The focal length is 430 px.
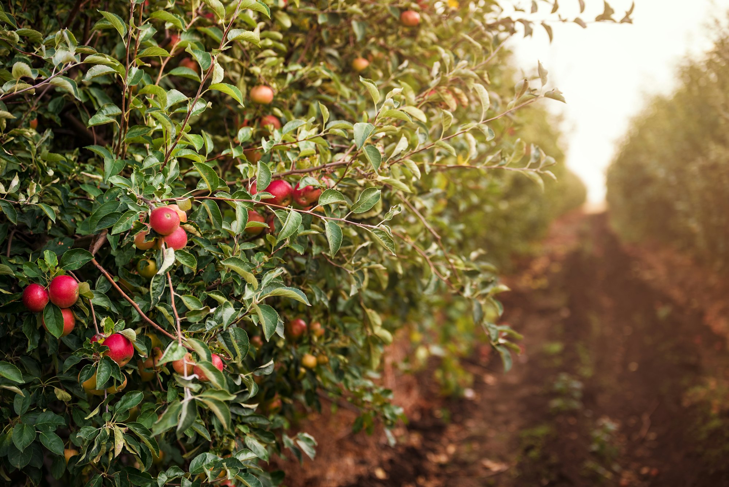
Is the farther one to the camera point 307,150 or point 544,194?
point 544,194

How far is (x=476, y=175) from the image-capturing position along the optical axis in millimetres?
2939

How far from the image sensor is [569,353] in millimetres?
4879

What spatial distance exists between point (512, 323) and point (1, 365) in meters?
6.01

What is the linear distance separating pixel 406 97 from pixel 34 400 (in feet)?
5.03

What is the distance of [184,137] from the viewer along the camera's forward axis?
1304 mm

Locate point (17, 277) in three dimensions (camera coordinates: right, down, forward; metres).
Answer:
(-0.89, 0.09, 1.09)

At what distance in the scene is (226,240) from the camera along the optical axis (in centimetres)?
143

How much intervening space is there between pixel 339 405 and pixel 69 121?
2.07 meters

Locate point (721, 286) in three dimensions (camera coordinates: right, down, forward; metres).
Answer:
(4.33, 0.52, 5.17)

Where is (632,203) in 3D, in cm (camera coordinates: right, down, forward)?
(617, -91, 981)

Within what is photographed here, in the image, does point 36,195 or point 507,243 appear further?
point 507,243

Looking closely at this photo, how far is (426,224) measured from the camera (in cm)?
165

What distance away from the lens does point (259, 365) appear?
1671 millimetres

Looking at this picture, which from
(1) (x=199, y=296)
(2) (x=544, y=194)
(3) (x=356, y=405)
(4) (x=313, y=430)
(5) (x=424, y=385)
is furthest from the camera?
(2) (x=544, y=194)

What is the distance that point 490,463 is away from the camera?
133 inches

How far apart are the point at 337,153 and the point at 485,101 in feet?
1.97

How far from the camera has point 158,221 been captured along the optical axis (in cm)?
108

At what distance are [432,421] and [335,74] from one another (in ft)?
10.7

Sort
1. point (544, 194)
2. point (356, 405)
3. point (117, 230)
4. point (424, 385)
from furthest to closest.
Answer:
1. point (544, 194)
2. point (424, 385)
3. point (356, 405)
4. point (117, 230)

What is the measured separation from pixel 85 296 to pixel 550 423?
374 cm

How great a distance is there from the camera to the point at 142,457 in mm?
1194

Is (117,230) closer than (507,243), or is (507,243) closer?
(117,230)
